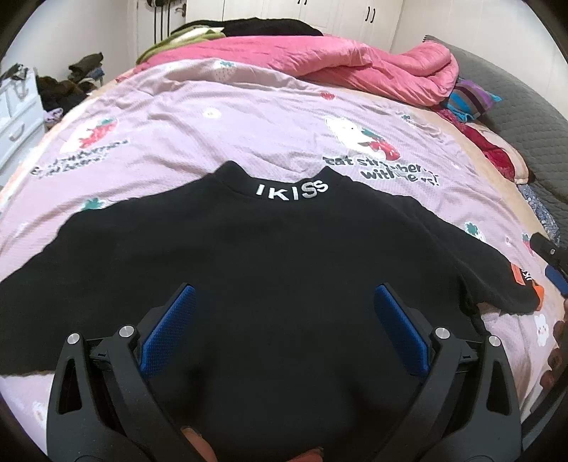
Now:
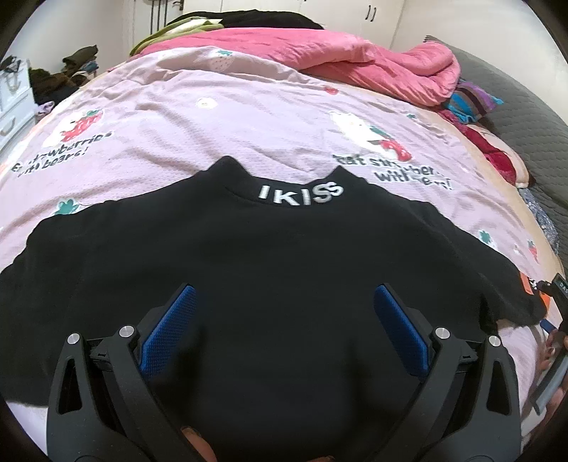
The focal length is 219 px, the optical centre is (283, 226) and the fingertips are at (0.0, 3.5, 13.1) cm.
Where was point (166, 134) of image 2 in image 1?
[178, 142]
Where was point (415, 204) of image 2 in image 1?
[397, 198]
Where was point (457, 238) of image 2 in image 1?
[439, 229]
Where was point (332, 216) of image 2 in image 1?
[321, 211]
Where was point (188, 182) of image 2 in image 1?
[198, 182]
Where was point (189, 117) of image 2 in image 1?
[197, 127]
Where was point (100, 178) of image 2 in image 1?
[122, 180]
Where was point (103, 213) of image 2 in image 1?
[129, 207]
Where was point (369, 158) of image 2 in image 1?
[356, 159]
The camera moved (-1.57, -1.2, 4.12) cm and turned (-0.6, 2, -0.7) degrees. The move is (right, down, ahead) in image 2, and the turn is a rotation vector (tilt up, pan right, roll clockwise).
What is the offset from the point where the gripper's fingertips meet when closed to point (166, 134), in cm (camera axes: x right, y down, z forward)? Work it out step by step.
Same point in image 1: (178, 142)
Lens distortion: too large to triangulate
Depth ≈ 22.7 cm
Right of the camera ≈ -14.6 cm
Down from the camera ≈ -11.4 cm
From the fingertips = (right, down, depth) - fingertips = (-14.6, -11.4, 22.7) - (0.0, 3.5, 13.1) = (-14.6, -14.9, 9.6) cm
Would the fingertips close on that exact spot? no
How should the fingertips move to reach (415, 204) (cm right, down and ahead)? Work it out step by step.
Same point in image 1: (397, 198)
Lens distortion: too large to triangulate
Depth ≈ 23.2 cm
Right of the camera ≈ 16.2 cm
Down from the camera ≈ -2.7 cm
From the fingertips = (right, down, depth) - fingertips = (16.2, -2.7, 23.2) - (0.0, 3.5, 13.1) = (16.2, -6.2, 10.1) cm
Would the fingertips close on that exact spot? no
